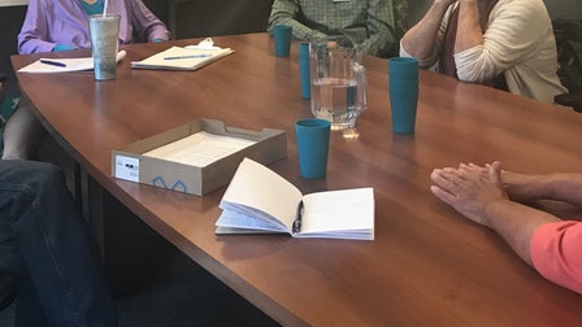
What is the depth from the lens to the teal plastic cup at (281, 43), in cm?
276.4
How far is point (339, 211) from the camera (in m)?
1.260
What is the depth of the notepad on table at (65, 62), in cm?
264.8
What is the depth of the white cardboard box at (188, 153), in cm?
146.6
